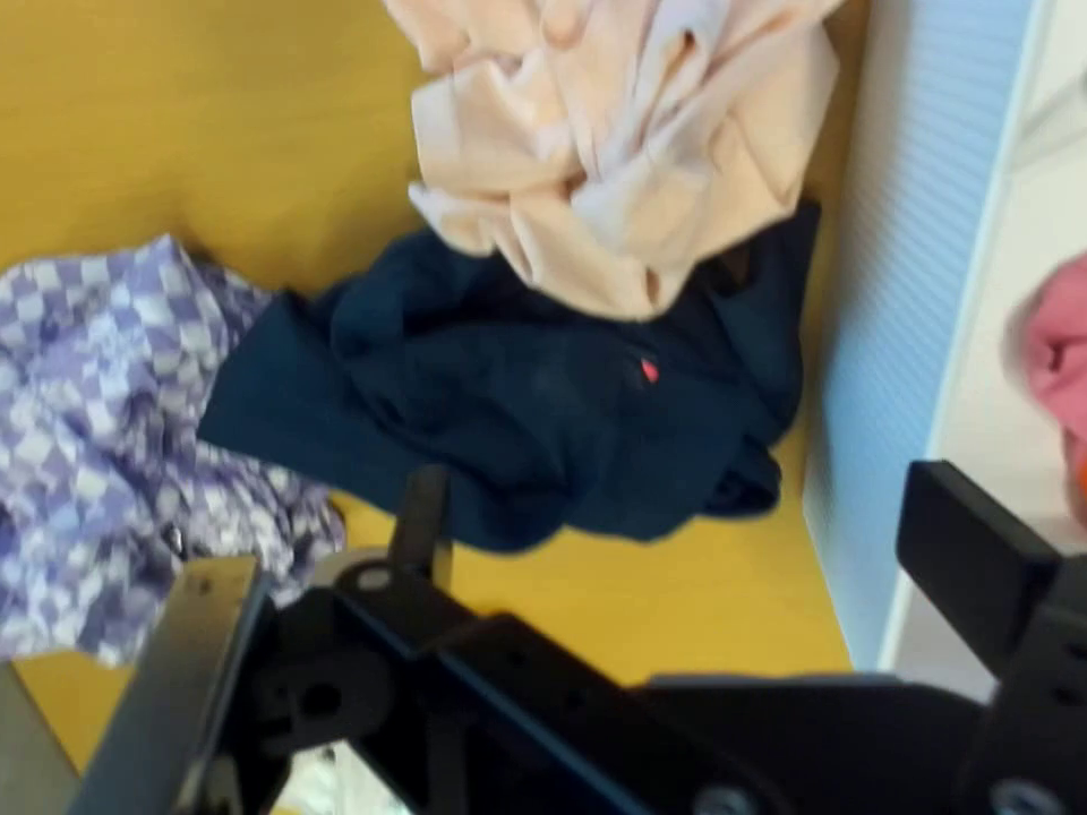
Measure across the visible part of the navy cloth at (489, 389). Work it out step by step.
Real size ≈ 28.1 cm
Edges: (207, 410), (801, 367)
Size in the image = √((801 - 207)² + (410 - 367)²) = 596 px
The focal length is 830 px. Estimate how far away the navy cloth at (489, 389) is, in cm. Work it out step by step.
Distance from the camera = focal length · real size / size in the image = 830 · 28.1 / 596 = 39.1 cm
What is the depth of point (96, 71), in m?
0.397
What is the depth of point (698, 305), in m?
0.388
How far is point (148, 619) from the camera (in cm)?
42.9
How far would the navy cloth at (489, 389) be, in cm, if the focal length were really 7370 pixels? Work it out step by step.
Distance from the camera = focal length · real size / size in the image = 7370 · 28.1 / 596 = 347.5 cm
